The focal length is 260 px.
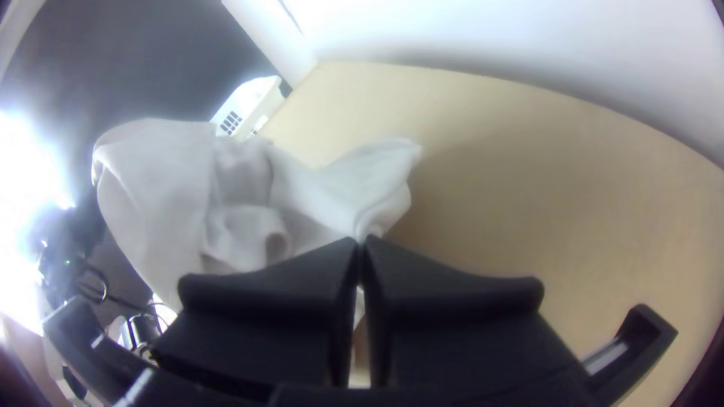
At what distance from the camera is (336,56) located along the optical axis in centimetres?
92.6

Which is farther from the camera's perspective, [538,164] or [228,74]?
[228,74]

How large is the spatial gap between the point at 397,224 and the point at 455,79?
249 mm

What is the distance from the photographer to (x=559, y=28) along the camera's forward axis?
1.013 ft

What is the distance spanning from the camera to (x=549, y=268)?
7.35 inches

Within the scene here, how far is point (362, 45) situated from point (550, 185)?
28.58 inches

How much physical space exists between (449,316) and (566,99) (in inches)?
14.58

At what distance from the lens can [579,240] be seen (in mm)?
183

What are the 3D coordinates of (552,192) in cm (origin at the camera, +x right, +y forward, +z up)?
(20.3, 22.3, -2.1)

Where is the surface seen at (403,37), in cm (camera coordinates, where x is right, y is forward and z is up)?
(10.9, 62.9, 36.7)

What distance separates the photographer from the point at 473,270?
224 millimetres

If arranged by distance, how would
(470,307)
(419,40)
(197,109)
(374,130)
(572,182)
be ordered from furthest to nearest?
(197,109), (419,40), (374,130), (572,182), (470,307)

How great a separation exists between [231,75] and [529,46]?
1.450m

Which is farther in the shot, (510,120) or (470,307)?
(510,120)

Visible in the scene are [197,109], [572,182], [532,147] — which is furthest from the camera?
[197,109]

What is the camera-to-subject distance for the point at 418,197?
0.298 meters

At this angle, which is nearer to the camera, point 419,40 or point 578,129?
point 578,129

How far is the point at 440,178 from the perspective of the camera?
0.298 m

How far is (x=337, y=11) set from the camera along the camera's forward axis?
2.267 ft

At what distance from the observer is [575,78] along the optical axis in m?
0.360

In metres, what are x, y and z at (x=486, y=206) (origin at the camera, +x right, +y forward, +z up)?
(0.132, 0.253, -0.037)

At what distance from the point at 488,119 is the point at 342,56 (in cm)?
74.3

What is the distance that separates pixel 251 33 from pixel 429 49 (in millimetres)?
1122
